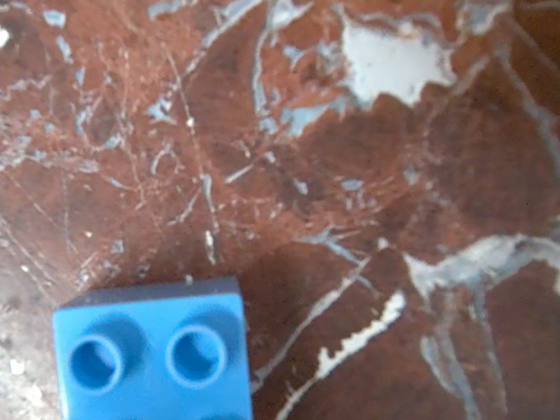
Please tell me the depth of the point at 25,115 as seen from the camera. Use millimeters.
89

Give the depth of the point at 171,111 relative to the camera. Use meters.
0.093

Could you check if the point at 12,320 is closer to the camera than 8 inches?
yes

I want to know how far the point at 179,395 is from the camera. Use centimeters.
7.3

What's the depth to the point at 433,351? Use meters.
0.100

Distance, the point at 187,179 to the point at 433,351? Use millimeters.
58

